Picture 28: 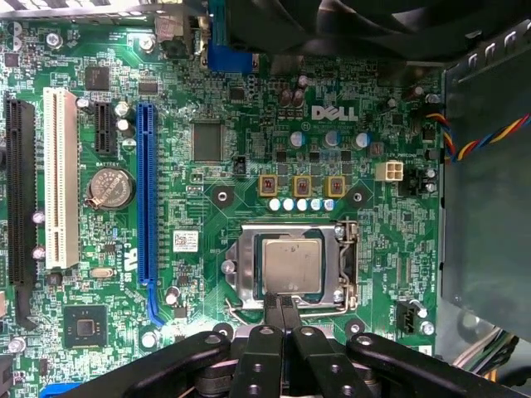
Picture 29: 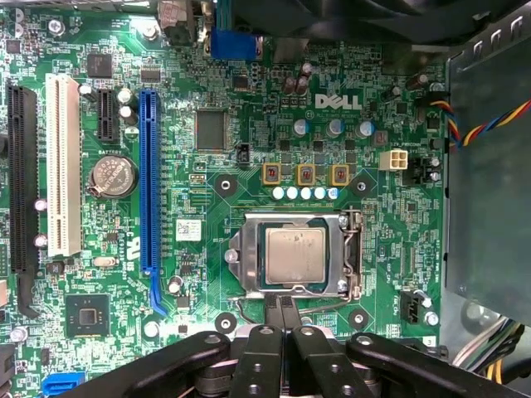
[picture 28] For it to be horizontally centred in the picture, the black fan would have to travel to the left.
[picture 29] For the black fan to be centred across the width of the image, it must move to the left.
